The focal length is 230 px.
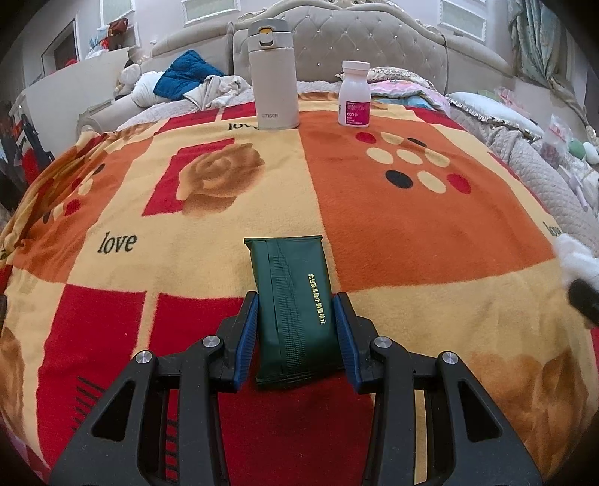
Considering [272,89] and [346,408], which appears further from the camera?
[272,89]

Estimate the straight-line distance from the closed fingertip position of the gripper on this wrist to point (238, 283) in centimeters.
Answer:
3.9

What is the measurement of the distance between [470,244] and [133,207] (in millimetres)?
331

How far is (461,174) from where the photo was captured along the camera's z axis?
8.45 inches

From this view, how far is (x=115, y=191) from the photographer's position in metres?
0.233

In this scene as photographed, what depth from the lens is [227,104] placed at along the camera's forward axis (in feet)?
3.137

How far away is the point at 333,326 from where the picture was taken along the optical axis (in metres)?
0.110

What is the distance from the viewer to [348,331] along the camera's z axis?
0.087 m

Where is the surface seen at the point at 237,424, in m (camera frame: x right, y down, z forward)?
(-0.028, 0.086, 0.083)

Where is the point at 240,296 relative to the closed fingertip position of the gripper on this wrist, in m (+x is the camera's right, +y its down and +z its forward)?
(-0.034, -0.003, 0.004)

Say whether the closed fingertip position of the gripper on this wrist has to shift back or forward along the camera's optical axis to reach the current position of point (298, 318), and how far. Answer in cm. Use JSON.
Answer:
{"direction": "back", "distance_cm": 2.0}

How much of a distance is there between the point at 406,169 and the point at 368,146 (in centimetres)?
6.3

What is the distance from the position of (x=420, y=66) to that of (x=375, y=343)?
5.630 feet

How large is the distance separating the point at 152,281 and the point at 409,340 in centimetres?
17.3

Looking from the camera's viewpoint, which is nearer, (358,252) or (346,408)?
(346,408)

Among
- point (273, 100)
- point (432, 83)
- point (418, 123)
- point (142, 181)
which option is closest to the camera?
point (142, 181)

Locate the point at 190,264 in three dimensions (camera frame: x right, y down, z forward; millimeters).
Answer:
(-76, 15, 153)

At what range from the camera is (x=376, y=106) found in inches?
15.47

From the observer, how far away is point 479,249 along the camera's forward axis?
0.477 feet

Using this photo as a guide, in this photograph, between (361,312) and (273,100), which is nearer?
(361,312)

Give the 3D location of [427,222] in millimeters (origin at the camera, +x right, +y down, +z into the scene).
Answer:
(109, -18, 169)

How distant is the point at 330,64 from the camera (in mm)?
1100

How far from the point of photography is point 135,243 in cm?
17.2

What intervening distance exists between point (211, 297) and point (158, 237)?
0.087 m

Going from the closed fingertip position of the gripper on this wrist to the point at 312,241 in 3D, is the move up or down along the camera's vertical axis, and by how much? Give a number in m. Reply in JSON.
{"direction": "up", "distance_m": 0.036}

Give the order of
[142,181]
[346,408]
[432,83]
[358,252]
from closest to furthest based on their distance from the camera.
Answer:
[346,408] → [358,252] → [142,181] → [432,83]

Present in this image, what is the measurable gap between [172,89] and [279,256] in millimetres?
1673
